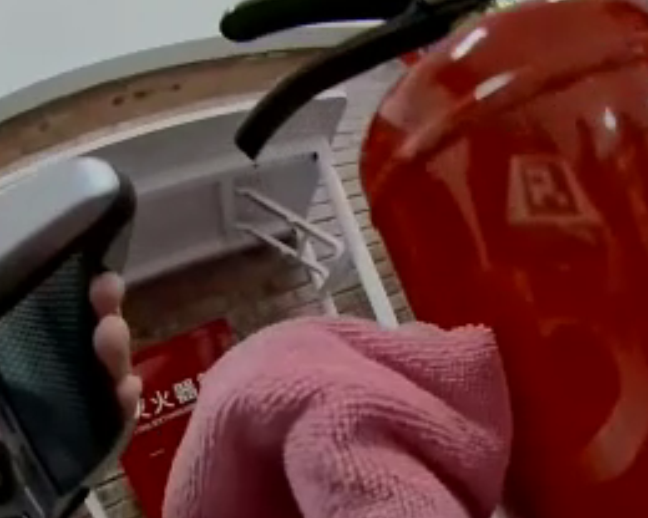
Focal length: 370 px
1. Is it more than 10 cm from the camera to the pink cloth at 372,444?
No.
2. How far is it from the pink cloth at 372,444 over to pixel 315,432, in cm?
1.1
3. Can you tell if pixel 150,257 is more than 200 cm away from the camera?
No.
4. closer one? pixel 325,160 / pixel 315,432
pixel 315,432
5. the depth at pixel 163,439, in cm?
77.0
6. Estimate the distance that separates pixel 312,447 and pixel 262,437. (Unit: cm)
1.4
